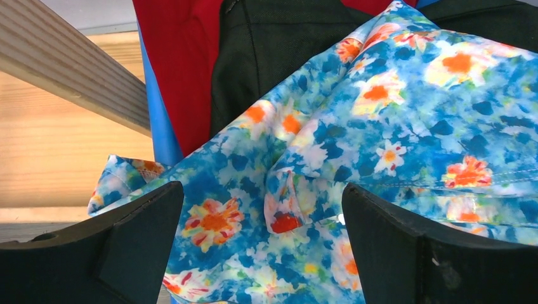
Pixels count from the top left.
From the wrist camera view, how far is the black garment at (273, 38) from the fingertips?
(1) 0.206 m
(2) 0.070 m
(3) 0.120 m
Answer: 3
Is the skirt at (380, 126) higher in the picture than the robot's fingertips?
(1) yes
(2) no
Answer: 1
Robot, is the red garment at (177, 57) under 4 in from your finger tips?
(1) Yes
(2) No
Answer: 2
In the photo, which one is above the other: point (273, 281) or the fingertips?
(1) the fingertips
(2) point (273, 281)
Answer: 1
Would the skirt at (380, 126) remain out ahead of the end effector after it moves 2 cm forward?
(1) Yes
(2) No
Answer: 1
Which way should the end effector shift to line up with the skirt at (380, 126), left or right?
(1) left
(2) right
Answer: 2
